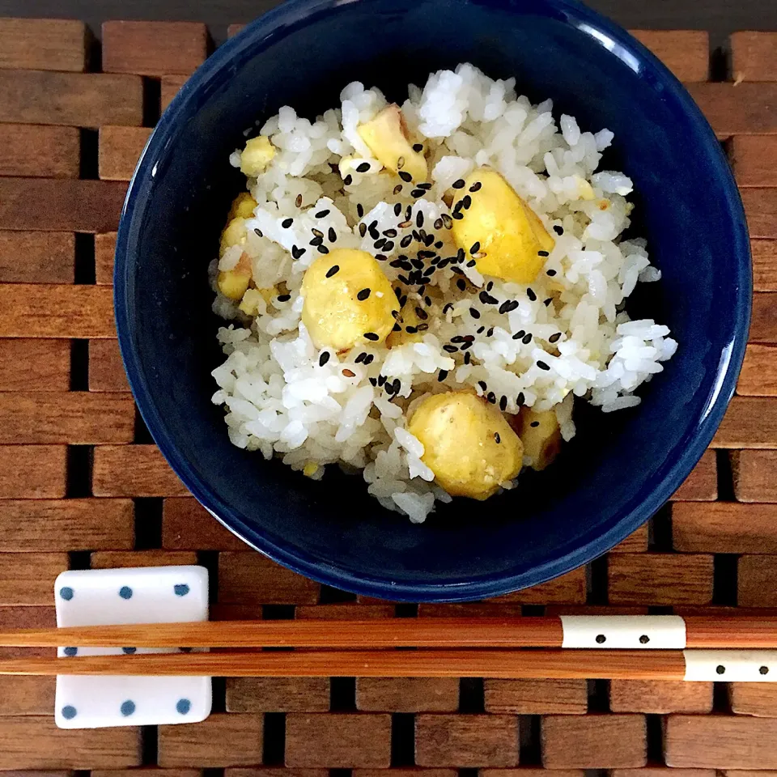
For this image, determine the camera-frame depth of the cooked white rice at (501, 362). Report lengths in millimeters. 260 millimeters
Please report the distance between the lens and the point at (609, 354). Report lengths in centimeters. 26.2 centimeters
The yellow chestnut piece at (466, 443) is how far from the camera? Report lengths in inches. 9.9 inches
